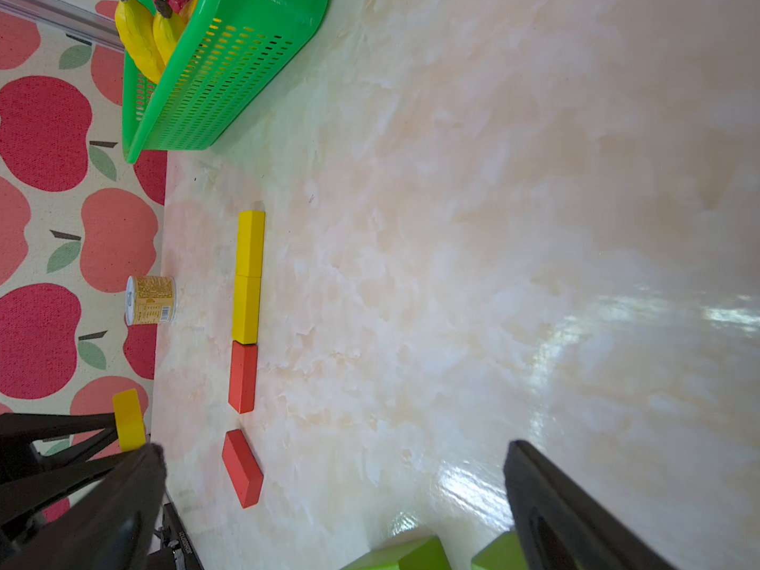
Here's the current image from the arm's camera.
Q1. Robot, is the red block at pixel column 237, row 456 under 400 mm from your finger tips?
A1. yes

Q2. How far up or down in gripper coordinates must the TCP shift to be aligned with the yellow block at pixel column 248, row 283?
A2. The up/down offset of the yellow block at pixel column 248, row 283 from the tool axis, in the end effector's frame, is 82 mm down.

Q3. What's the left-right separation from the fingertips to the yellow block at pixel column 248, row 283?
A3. Roughly 78 mm to the left for the yellow block at pixel column 248, row 283.

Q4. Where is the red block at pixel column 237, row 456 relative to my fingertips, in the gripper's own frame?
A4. In the end effector's frame, the offset from the fingertips to the red block at pixel column 237, row 456 is 87 mm to the left, 217 mm down and 165 mm forward.

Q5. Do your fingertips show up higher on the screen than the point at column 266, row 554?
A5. Yes.

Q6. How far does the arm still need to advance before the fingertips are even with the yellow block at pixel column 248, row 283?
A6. About 237 mm.

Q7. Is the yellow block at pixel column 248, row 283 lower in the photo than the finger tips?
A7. No.

